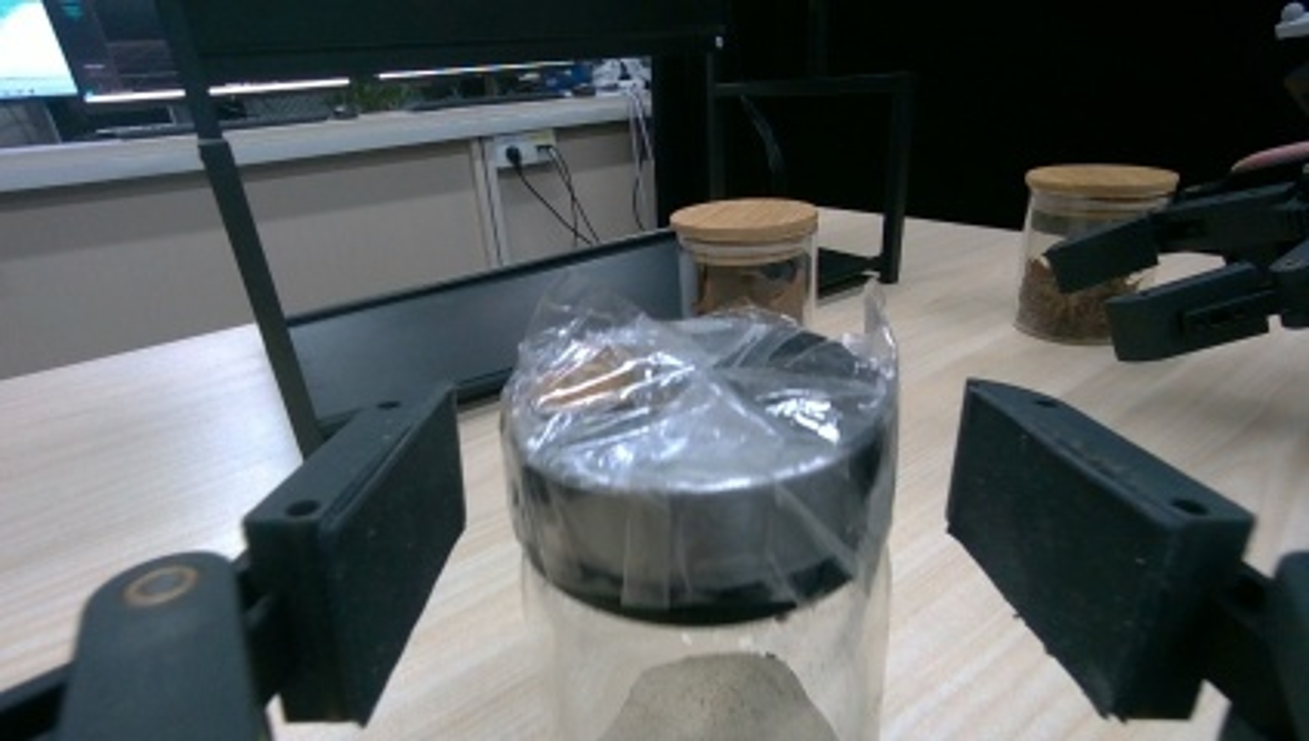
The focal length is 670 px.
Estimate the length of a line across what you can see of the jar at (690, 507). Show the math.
Actual size ≈ 5.0 cm
Endpoints: (510, 507), (890, 507)
Size in the image = 890 − 510 = 380 px
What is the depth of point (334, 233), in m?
1.582
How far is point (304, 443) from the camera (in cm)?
28.9
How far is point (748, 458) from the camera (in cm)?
7.6
